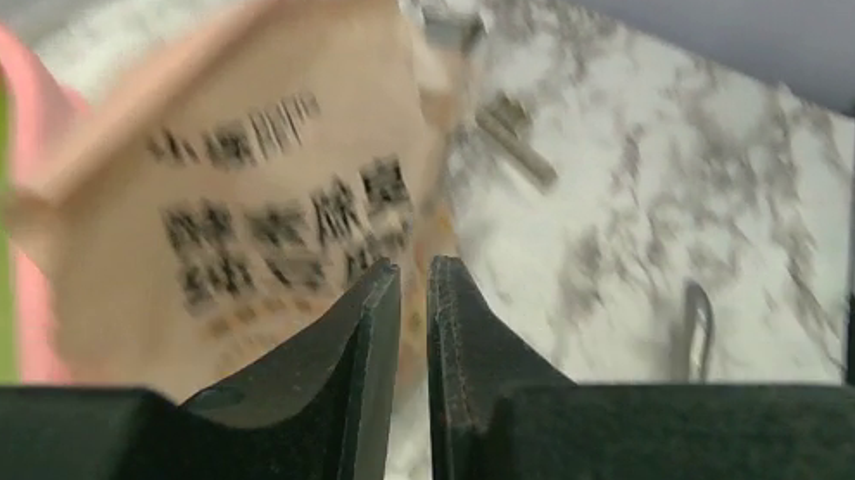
How much more forward travel do the fingers need to be level with the bag at <265, 159> in inches? Answer: 3.0 in
My fingers vs the bag at <265, 159>: how far apart, left to right in inches? Answer: left: 2.2 in
